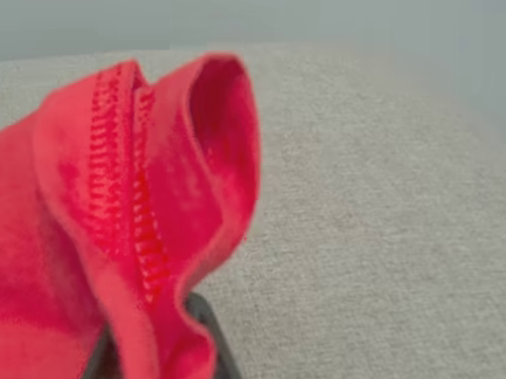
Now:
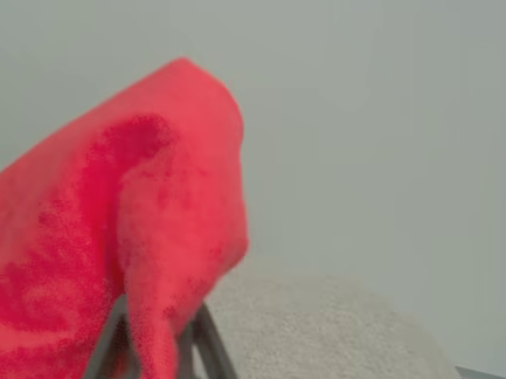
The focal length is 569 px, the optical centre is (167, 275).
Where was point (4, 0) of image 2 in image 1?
out of view
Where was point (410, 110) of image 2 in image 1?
out of view
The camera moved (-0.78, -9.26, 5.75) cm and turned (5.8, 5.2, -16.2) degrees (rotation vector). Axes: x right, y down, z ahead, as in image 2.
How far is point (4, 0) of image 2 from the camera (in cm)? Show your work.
In image 1: out of view, so can't triangulate
Estimated depth ≈ 45.8 cm
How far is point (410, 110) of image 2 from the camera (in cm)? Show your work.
In image 1: out of view, so can't triangulate
Estimated depth ≈ 51.6 cm
